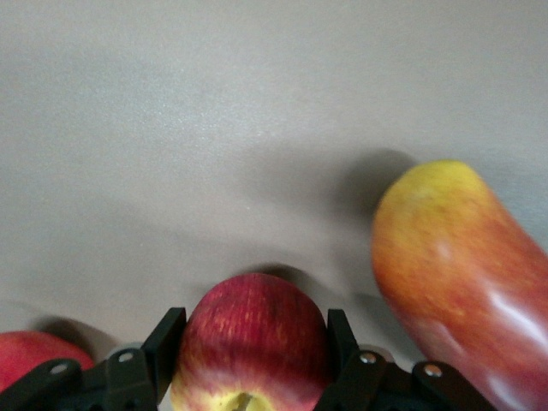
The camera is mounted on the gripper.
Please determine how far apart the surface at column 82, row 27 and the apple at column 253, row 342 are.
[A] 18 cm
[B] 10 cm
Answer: [A]
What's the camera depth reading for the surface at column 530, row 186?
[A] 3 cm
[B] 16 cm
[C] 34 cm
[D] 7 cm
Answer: [B]
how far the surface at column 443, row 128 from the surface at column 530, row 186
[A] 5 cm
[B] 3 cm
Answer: [A]
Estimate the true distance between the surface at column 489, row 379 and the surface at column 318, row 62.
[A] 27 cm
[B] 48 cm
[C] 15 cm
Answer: [C]
